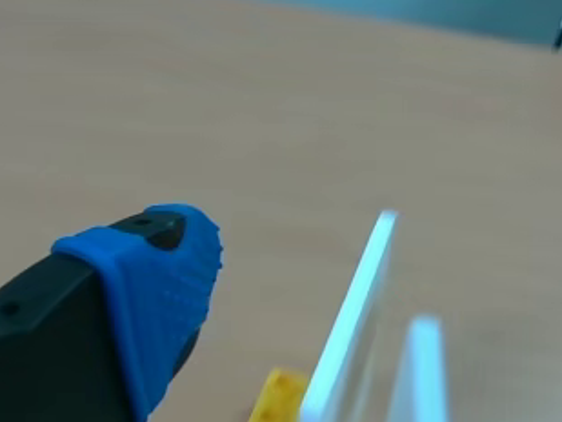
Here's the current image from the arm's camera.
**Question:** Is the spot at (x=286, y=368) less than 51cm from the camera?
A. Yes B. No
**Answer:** A.

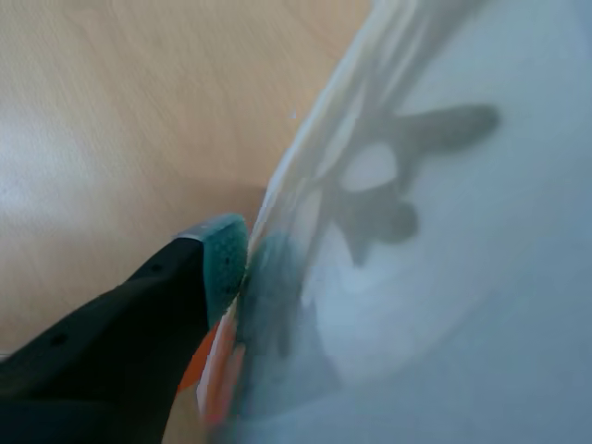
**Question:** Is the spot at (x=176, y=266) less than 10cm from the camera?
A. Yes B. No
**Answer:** A.

